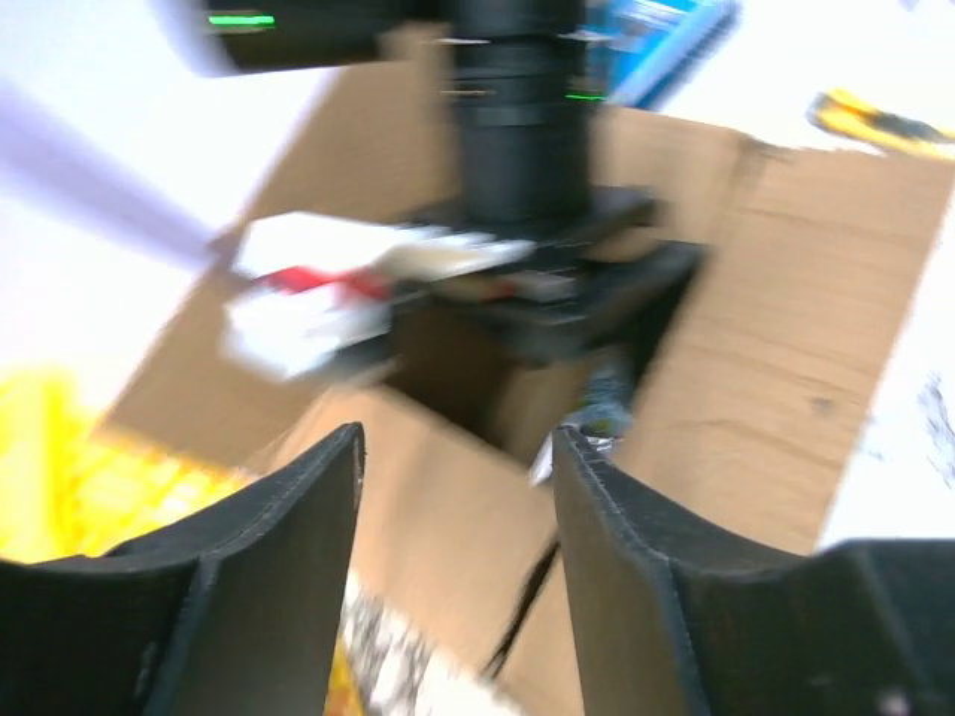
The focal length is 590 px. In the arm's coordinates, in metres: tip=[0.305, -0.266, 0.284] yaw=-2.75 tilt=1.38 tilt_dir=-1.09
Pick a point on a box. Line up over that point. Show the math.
Box: at (751, 406)
Going straight down, the gripper lands at: (557, 510)
Gap right in the image ≈ 0.072 m
Gap up in the image ≈ 0.029 m
Image right, in the arm's axes = (cos(yaw), sin(yaw)) = (cos(-2.75), sin(-2.75)) = (-0.924, -0.382)
Image up, in the arm's axes = (-sin(yaw), cos(yaw)) = (0.382, -0.924)
Move = gap right × image right + gap up × image up = 0.072 × (-0.924, -0.382) + 0.029 × (0.382, -0.924) = (-0.055, -0.054) m
Goal = tip + move = (0.305, -0.266) + (-0.055, -0.054) = (0.250, -0.320) m
Distance to move = √((-0.055)² + (-0.054)²) = 0.077 m
Lined up to begin with (within 0.02 m)? 0.077 ≥ 0.02, so no
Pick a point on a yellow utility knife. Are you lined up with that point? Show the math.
Yellow utility knife: at (837, 112)
Going straight down, the gripper lands at: (557, 510)
Gap right in the image ≈ 0.183 m
Gap up in the image ≈ 0.309 m
Image right, in the arm's axes = (cos(yaw), sin(yaw)) = (cos(-2.75), sin(-2.75)) = (-0.924, -0.382)
Image up, in the arm's axes = (-sin(yaw), cos(yaw)) = (0.382, -0.924)
Move = gap right × image right + gap up × image up = 0.183 × (-0.924, -0.382) + 0.309 × (0.382, -0.924) = (-0.051, -0.355) m
Goal = tip + move = (0.305, -0.266) + (-0.051, -0.355) = (0.254, -0.621) m
Distance to move = √((-0.051)² + (-0.355)²) = 0.359 m
Lined up (within 0.02 m)? 0.359 ≥ 0.02, so no
